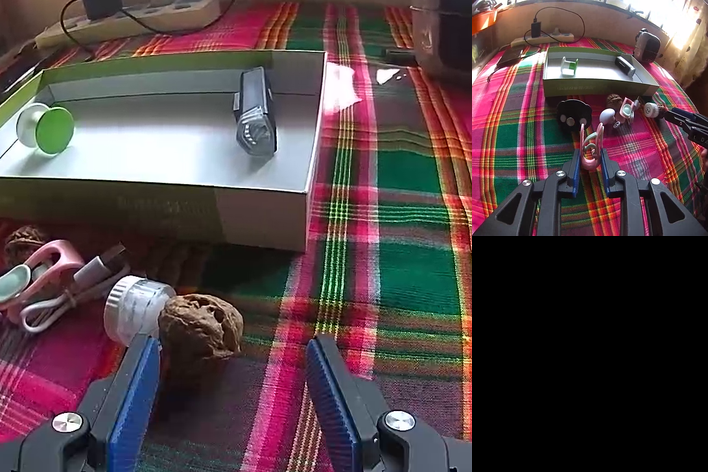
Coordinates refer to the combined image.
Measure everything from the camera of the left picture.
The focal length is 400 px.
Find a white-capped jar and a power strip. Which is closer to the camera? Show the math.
White-capped jar: at (138, 306), depth ≈ 13.9 cm
Power strip: at (135, 17), depth ≈ 42.3 cm
Depths: 13.9 < 42.3
Answer: white-capped jar
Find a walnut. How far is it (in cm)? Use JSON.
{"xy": [203, 321], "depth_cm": 13.1}
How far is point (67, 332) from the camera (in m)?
0.165
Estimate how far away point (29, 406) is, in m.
0.142
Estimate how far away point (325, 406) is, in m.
0.093
